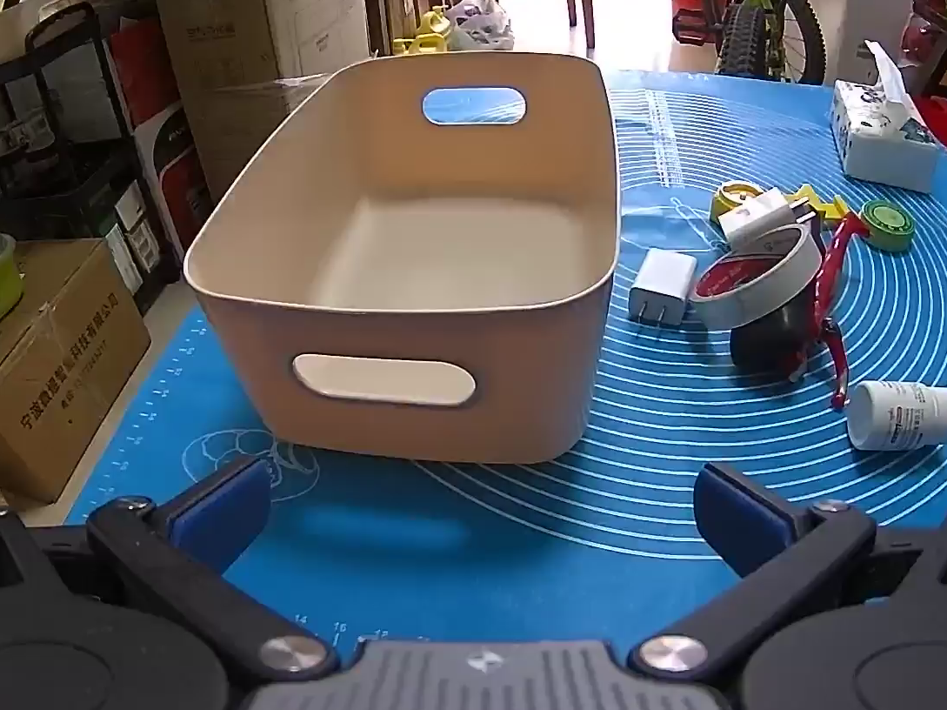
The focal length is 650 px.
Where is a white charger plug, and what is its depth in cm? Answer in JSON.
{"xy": [663, 284], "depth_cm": 39.6}
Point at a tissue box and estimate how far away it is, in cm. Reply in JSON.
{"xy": [880, 137], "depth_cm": 49.3}
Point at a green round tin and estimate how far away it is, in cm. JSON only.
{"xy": [888, 223], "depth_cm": 44.1}
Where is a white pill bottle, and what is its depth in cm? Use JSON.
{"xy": [905, 414], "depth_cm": 28.6}
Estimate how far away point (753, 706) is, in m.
0.049
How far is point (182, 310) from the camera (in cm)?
117.4
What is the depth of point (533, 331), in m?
0.250
